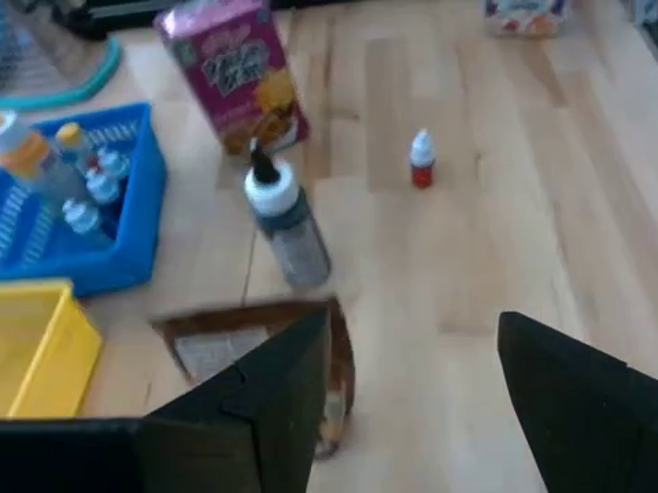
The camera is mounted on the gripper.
Once the picture is rotated 180 degrees, which would have the smaller top-origin y pixel value, the seasoning packet at [221, 40] or the bottle at [276, 193]? the bottle
To start with the leftmost of the two items in the image, which should the arm pick up, the white cap at [421, 156] or the bottle at [276, 193]? the bottle
Using the usual image convention with the origin at the top-left corner, which has a greater row index: the bottle at [276, 193] or the seasoning packet at [221, 40]? the bottle
If the seasoning packet at [221, 40] were nudged slightly to the right from the camera's view, would the seasoning packet at [221, 40] and the white cap at [421, 156] end up closer together or further apart? closer together
